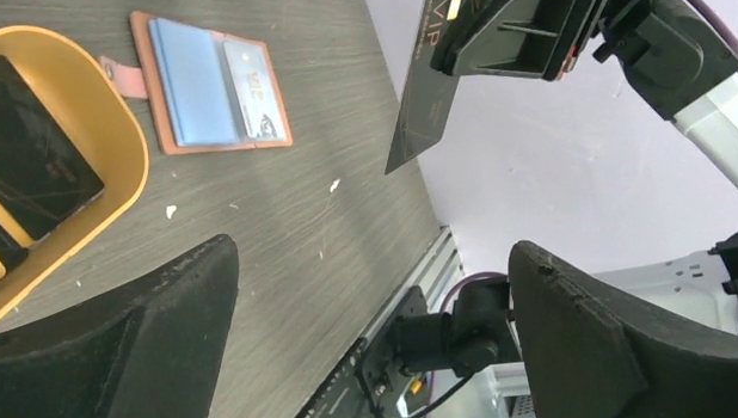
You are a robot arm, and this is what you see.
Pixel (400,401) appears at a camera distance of 57.2 cm.
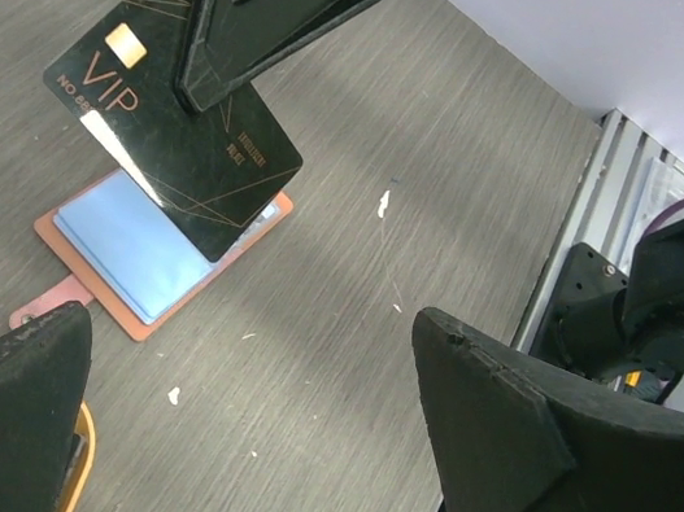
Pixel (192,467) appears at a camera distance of 33.3 cm.
